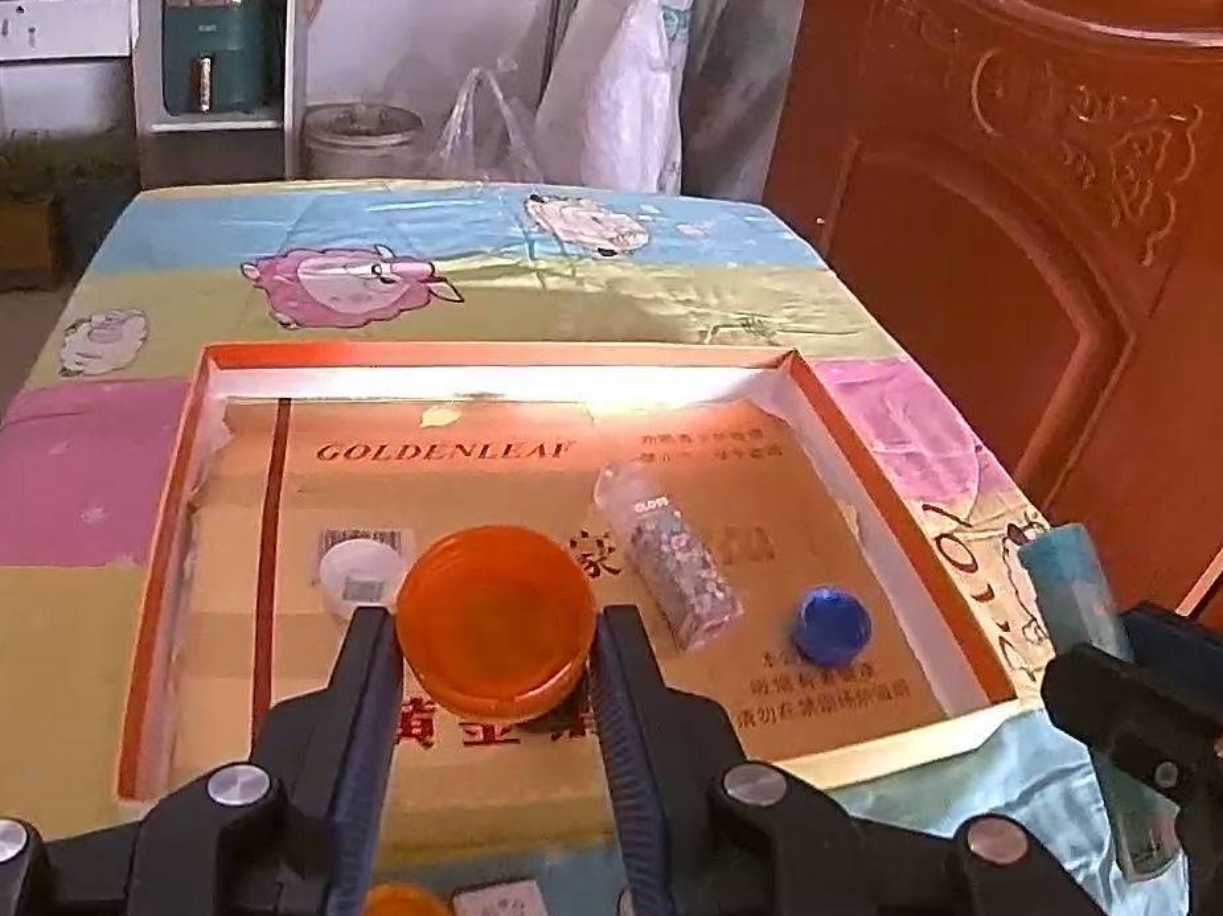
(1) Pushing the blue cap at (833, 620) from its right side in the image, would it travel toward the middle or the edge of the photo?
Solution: the middle
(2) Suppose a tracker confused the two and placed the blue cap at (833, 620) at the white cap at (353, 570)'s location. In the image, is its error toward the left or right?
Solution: left
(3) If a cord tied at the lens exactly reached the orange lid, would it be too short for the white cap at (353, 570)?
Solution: yes
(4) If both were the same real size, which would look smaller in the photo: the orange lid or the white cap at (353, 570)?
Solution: the white cap
